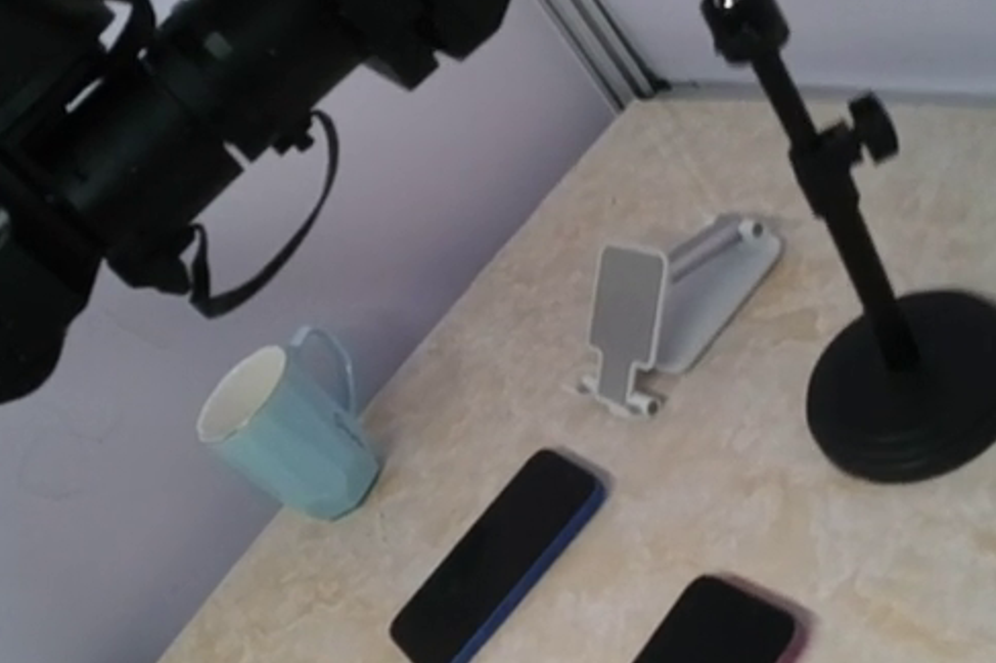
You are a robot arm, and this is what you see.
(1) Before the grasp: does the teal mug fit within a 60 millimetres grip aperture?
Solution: no
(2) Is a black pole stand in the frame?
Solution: yes
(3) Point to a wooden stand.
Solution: not in this picture
